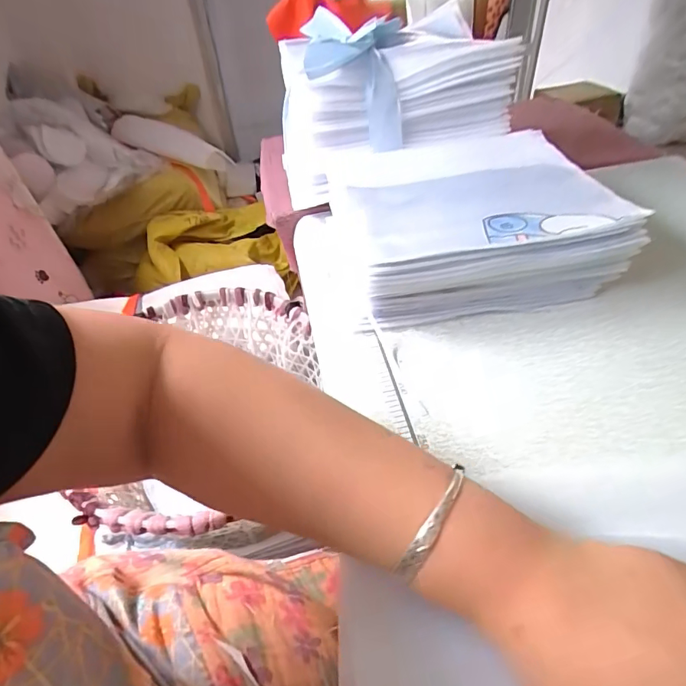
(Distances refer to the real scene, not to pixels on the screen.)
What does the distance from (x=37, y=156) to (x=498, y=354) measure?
1.50 metres

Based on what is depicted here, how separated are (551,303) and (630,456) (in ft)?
0.51

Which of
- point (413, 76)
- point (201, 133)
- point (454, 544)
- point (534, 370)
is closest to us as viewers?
point (454, 544)

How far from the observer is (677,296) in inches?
16.80

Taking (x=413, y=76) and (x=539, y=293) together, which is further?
(x=413, y=76)

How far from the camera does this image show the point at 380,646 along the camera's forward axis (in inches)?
8.98

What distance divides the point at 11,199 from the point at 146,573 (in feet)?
4.01

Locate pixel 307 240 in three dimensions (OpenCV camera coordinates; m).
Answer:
(-0.046, -0.133, 0.607)

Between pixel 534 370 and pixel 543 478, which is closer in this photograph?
pixel 543 478

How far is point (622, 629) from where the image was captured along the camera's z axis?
189 mm

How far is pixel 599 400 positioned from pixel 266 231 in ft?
4.70

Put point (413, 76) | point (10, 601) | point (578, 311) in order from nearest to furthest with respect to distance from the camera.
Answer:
1. point (10, 601)
2. point (578, 311)
3. point (413, 76)

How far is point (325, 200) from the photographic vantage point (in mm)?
564

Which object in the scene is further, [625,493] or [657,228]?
[657,228]

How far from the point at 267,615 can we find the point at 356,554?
163mm

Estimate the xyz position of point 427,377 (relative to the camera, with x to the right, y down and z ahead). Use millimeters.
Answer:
(67, 27, 369)

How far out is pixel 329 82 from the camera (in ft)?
1.59

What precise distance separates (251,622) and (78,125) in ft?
5.15

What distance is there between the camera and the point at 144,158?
164.8cm

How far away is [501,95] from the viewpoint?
1.655ft

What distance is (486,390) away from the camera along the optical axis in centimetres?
35.7

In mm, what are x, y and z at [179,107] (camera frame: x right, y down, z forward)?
(-713, -1027, 2039)

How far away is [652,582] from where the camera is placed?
0.20 meters
